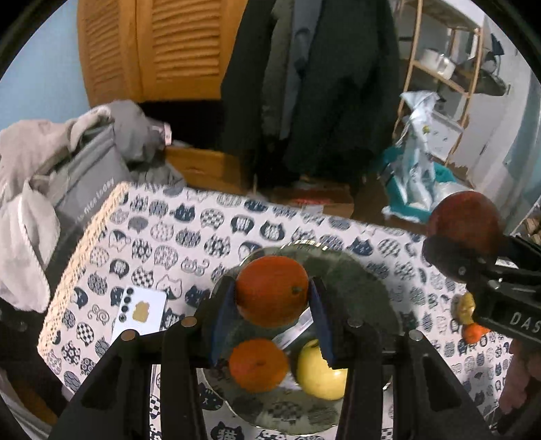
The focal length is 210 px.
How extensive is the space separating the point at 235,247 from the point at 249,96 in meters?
0.372

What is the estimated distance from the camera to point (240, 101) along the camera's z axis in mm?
467

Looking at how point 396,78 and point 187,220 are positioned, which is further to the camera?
point 396,78

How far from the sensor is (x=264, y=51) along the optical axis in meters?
0.369

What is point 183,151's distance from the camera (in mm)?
730

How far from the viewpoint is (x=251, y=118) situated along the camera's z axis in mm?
495

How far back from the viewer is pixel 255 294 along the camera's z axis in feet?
0.336

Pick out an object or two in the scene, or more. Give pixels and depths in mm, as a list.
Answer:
- orange (272, 290): 102 mm
- yellow apple (320, 372): 167 mm
- grey plate (361, 281): 261 mm

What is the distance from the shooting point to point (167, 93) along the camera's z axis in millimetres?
547

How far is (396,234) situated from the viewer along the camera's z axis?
33.2cm

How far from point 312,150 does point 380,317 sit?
39.7 cm

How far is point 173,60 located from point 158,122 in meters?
0.307

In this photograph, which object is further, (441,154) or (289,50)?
(441,154)

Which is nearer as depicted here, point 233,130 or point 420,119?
point 420,119

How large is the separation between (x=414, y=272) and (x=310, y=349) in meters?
0.222

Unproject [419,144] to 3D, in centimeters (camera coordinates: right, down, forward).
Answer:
(37.7, -19.6, 41.4)

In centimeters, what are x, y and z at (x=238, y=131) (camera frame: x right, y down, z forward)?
(-8.5, -23.5, 52.3)

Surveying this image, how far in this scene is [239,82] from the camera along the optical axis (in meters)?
0.434
